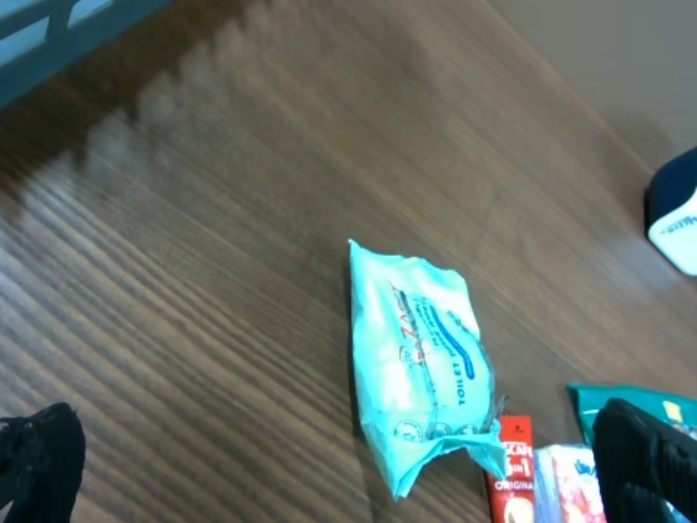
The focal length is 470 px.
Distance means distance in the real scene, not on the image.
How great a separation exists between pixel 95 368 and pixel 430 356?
137 mm

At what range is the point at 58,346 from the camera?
17.1cm

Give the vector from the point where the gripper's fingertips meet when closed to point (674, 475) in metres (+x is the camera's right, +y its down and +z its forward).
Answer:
(0.048, -0.003, -0.028)

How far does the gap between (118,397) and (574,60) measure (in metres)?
0.591

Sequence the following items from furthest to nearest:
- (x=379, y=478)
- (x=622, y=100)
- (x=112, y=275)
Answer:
(x=622, y=100) → (x=379, y=478) → (x=112, y=275)

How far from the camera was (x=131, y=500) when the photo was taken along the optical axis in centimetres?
16.3

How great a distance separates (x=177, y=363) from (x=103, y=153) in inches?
3.96

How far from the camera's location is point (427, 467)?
23.3cm

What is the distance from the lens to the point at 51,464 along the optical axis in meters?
0.075

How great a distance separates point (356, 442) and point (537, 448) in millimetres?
129

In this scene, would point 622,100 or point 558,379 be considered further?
point 622,100

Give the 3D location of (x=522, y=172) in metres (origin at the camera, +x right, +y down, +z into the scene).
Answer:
(0.151, -0.078, 0.410)

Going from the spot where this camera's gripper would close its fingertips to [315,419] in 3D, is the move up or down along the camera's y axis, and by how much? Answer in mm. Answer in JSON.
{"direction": "down", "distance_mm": 37}

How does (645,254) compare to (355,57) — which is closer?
(355,57)

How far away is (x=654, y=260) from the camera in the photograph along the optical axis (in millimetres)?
483

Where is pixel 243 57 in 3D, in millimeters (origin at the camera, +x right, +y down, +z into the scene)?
(-64, -123, 284)

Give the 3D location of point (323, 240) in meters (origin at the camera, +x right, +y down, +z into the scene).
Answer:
(-0.014, -0.011, 0.258)

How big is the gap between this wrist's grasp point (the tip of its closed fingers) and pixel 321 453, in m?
0.124

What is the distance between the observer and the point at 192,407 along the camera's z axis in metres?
0.187

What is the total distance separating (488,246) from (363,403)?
0.586ft

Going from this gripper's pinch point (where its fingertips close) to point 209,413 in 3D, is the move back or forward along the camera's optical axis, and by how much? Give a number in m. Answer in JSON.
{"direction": "forward", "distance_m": 0.094}

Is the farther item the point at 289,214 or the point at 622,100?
the point at 622,100

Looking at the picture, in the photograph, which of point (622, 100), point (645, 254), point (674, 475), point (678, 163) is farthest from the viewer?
point (622, 100)

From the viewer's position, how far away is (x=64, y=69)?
0.710ft

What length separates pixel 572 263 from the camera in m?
0.391

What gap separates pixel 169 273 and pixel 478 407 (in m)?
0.147

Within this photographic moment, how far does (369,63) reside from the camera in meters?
0.354
